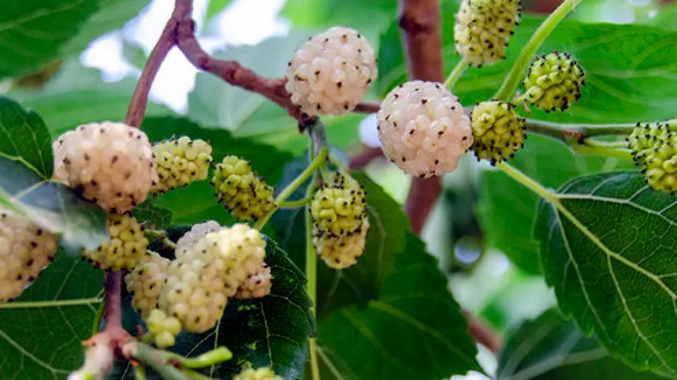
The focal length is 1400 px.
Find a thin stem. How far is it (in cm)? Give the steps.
Position in the image: (528, 182)
Edges: (498, 164), (557, 201)
Size in pixels = sqrt((557 - 498)**2 + (201 - 164)**2) = 70 px
Actual size ~ 1.4 cm
Depth = focal length * actual size / size in pixels = 1400 * 1.4 / 70 = 28.0 cm
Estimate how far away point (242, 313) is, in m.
0.247
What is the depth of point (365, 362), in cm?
35.3
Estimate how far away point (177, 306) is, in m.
0.216
